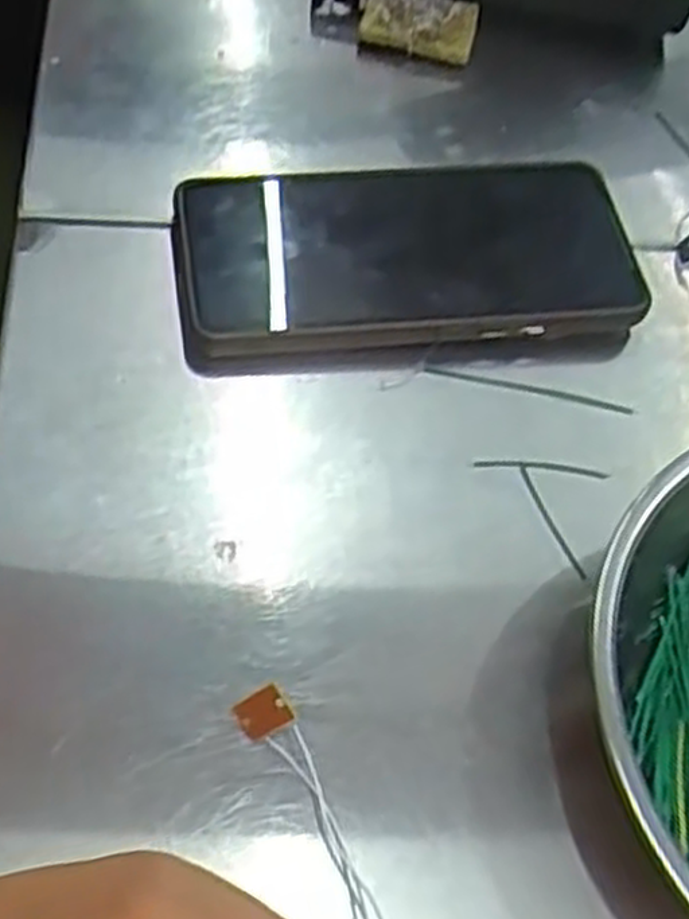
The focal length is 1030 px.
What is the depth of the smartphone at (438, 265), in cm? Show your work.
Edges: (174, 277), (632, 247)
True span across the view ≈ 16.7 cm
Span in pixels = √((632 − 174)² + (277 − 247)²) = 459 px
Depth = focal length × true span / span in pixels = 1030 × 16.7 / 459 = 37.5 cm
